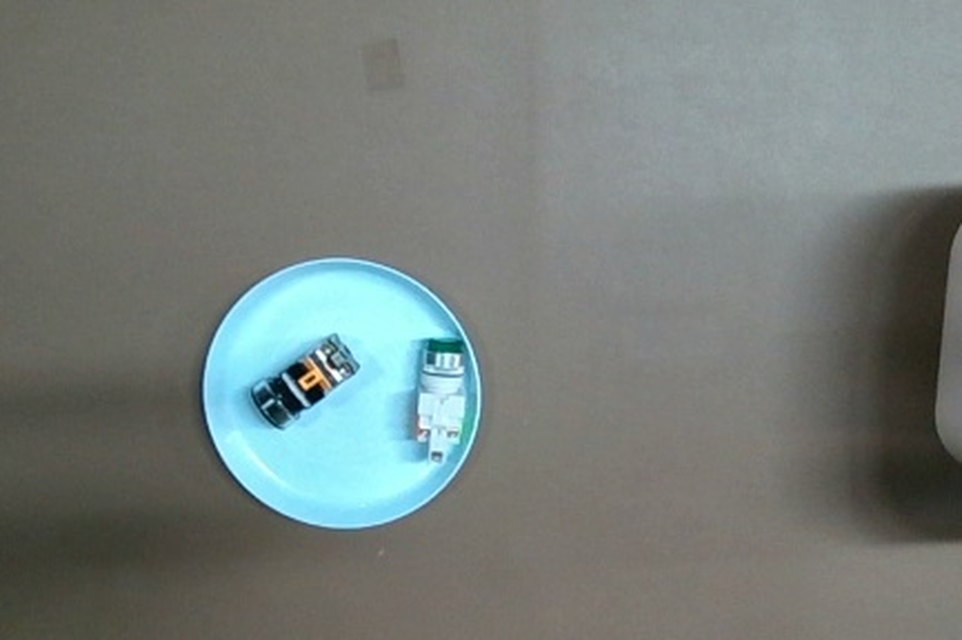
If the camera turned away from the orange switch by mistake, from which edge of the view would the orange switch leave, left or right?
left
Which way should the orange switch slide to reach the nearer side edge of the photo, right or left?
left
